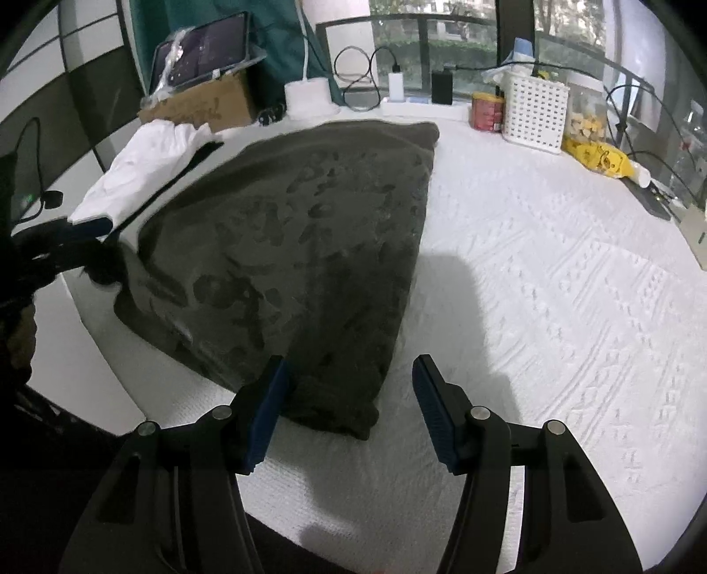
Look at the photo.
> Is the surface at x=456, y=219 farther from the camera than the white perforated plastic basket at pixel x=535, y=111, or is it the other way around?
white perforated plastic basket at pixel x=535, y=111
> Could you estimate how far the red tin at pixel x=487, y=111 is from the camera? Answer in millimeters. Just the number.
315
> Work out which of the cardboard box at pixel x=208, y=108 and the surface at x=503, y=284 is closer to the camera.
surface at x=503, y=284
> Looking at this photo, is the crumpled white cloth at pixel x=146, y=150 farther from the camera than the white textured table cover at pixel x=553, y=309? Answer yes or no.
Yes
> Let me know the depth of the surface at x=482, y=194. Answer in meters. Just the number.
0.220
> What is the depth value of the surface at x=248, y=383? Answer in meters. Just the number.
0.125
